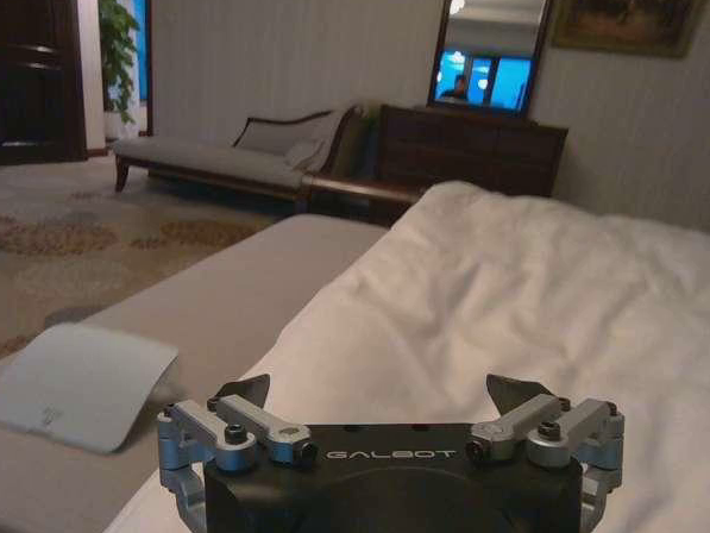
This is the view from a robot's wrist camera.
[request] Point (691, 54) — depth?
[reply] 296.8 cm.
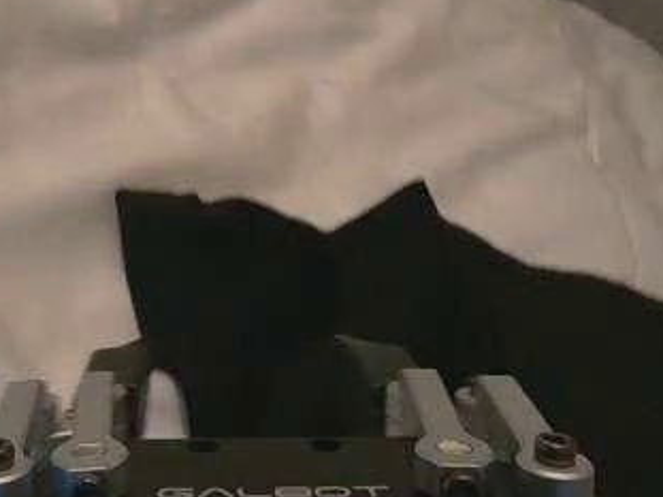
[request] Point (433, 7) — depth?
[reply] 80.3 cm.
